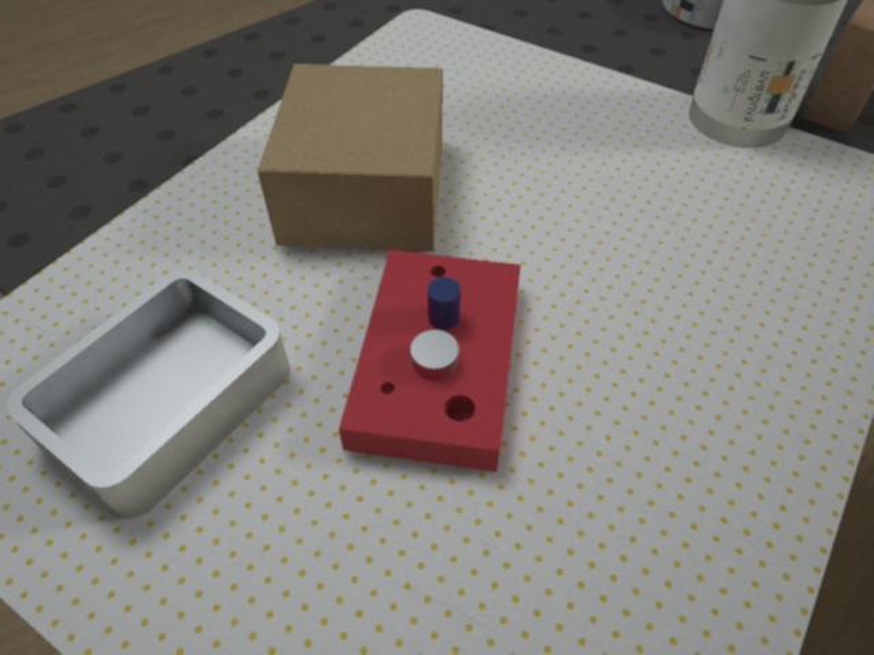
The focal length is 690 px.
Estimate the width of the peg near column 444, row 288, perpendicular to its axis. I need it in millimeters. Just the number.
17
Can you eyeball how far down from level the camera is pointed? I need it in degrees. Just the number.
51
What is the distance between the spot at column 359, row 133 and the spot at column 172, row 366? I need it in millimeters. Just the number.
165
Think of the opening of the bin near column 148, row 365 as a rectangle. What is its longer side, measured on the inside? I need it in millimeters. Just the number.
96
